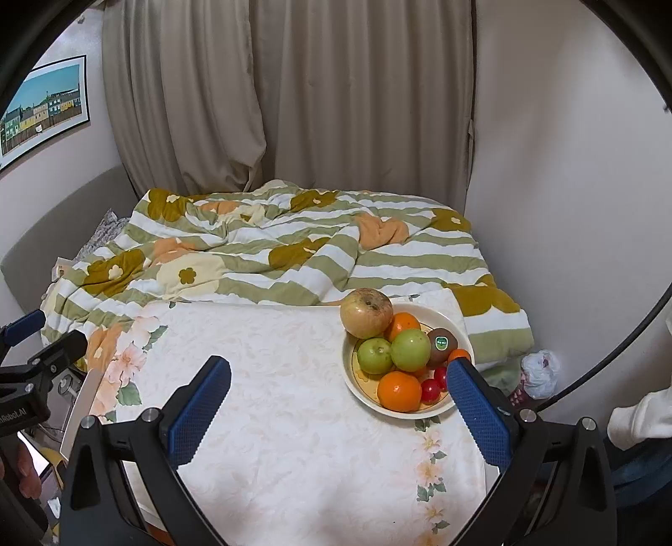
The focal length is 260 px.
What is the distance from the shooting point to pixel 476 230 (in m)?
1.160

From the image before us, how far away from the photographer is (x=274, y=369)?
0.368m

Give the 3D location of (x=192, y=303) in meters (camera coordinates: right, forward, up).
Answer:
(-0.298, 0.476, -0.035)

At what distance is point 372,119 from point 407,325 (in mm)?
1197

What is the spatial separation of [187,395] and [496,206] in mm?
1219

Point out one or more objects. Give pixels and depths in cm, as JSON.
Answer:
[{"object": "sticker", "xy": [442, 345], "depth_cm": 33.5}, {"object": "cream bowl", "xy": [351, 380], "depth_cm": 32.4}, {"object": "knotted plastic bag", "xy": [540, 372], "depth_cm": 57.6}, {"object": "white floral cloth", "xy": [294, 399], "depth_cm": 33.2}, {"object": "large yellow-brown apple", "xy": [366, 313], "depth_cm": 33.0}, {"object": "striped flower quilt", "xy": [273, 252], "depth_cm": 85.1}]

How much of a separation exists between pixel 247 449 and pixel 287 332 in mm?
204

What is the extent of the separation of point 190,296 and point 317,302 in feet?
1.411

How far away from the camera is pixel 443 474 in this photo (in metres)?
0.237

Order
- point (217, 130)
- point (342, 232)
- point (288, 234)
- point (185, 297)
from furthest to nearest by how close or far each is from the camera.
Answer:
point (217, 130)
point (288, 234)
point (342, 232)
point (185, 297)

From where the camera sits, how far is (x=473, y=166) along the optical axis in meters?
1.097

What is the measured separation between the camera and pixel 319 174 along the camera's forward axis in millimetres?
1406

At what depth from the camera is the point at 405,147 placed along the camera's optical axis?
48.34 inches

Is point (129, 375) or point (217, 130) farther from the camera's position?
point (217, 130)

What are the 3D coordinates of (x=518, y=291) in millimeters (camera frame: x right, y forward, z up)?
(702, 816, -17)

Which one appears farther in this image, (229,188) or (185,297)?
(229,188)

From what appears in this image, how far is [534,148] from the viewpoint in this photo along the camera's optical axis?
2.005 ft

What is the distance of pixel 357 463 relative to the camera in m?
0.263
